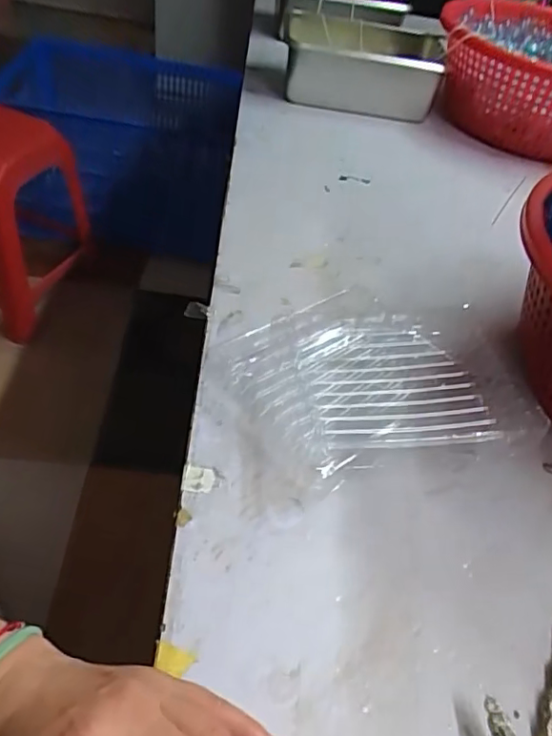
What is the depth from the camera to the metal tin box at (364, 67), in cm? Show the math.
Opposite edges: (287, 46), (445, 72)
Actual size across the view ≈ 25.3 cm
Size in the image = √((445 - 287)² + (72 - 46)²) = 160 px
Focal length ≈ 570 px
Depth = focal length × actual size / size in the image = 570 × 25.3 / 160 = 90.1 cm
